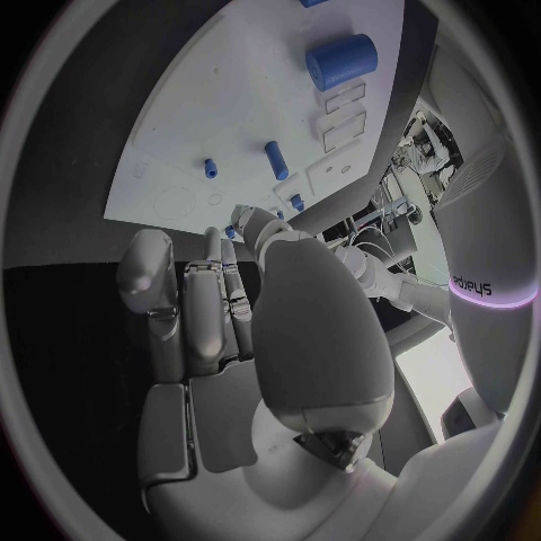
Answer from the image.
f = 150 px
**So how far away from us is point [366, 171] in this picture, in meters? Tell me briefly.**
In camera coordinates, point [366, 171] has a depth of 0.314 meters.

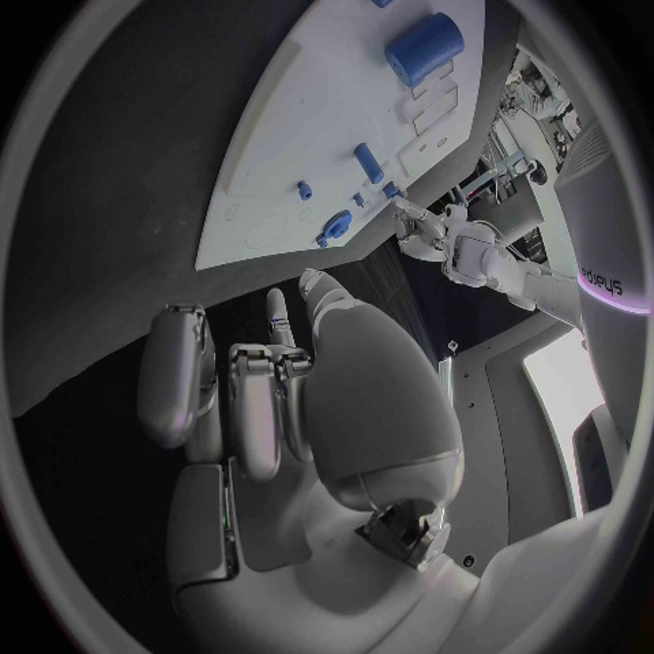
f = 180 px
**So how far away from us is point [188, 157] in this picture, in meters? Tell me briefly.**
In camera coordinates, point [188, 157] has a depth of 0.087 meters.

